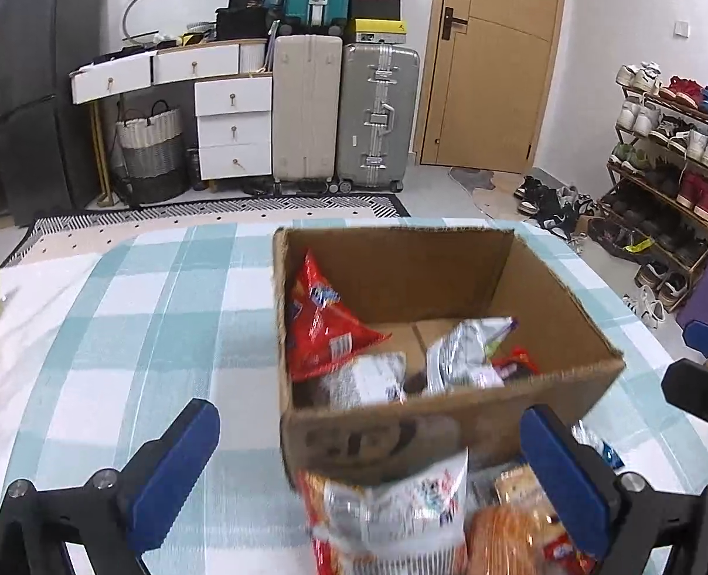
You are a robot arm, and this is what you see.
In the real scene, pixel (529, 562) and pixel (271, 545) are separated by 6.9 in, point to point.
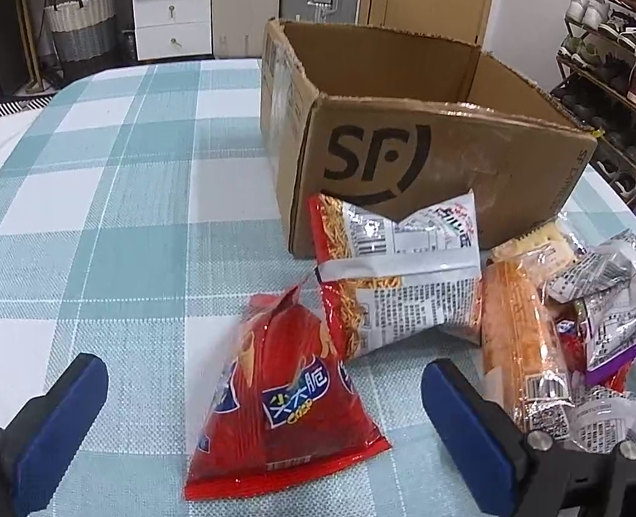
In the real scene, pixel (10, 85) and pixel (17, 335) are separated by 93.1 in, point to point.
